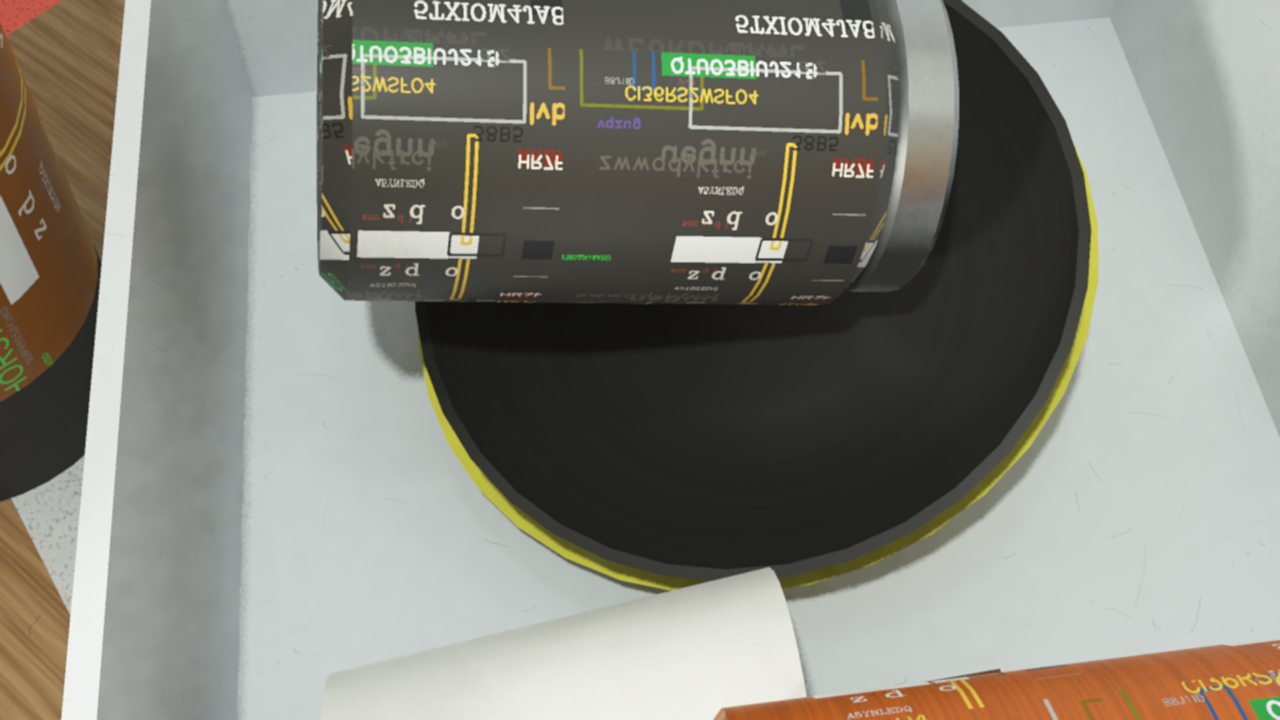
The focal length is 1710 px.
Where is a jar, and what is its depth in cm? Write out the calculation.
Pixel: (631, 148)
Opposite edges: (317, 152), (955, 152)
Apparent size = 955 - 317 = 638 px
True size ≈ 14.5 cm
Depth = focal length · true size / apparent size = 1710 · 14.5 / 638 = 38.9 cm
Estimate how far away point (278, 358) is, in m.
0.498
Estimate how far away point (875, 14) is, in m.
0.390
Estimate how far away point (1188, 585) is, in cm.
45.0
